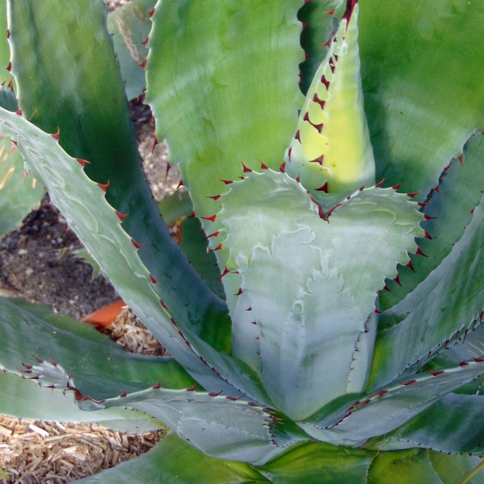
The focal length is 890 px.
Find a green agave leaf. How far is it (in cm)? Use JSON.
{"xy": [314, 285], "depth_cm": 99.6}
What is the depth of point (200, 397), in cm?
96.8
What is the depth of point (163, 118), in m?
1.111
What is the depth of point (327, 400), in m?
1.138
